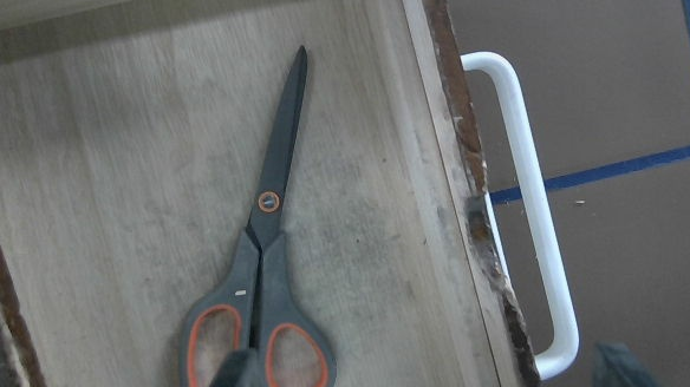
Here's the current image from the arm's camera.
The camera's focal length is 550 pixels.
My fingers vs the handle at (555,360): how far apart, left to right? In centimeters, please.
right: 7.4
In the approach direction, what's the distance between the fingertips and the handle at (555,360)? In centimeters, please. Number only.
10.8
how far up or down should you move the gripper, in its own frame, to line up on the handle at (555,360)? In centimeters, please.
down: 5.2
